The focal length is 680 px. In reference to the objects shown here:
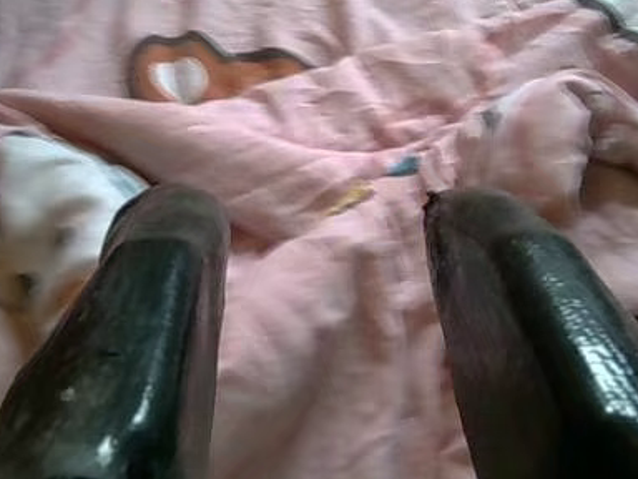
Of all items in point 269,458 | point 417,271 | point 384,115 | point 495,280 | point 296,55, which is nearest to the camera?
point 495,280

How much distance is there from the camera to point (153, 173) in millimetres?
348

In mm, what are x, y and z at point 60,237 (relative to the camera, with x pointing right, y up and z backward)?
(-115, 1, -295)

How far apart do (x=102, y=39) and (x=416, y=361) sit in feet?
1.022

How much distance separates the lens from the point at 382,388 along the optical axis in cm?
30.8

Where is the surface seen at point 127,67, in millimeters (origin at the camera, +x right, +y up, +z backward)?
(-130, 116, -442)

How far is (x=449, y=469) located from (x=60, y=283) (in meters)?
0.187

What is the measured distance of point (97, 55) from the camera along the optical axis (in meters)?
0.447

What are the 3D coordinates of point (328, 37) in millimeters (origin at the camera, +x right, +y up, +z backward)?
(6, 139, -451)

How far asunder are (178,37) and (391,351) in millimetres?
277

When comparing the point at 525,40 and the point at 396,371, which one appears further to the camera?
the point at 525,40

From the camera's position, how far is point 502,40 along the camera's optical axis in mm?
411

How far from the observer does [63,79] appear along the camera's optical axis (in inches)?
16.98

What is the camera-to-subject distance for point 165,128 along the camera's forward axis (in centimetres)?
35.6

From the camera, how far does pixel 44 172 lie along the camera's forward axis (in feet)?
1.050

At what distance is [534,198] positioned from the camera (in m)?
0.302

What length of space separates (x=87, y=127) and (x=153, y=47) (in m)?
0.124

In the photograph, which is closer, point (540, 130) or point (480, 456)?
point (480, 456)

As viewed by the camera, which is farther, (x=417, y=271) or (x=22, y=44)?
(x=22, y=44)

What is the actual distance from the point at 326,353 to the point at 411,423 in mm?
55

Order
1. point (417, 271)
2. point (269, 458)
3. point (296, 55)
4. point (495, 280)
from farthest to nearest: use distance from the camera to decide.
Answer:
point (296, 55) → point (417, 271) → point (269, 458) → point (495, 280)

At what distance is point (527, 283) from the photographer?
66mm

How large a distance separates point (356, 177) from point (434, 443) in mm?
137
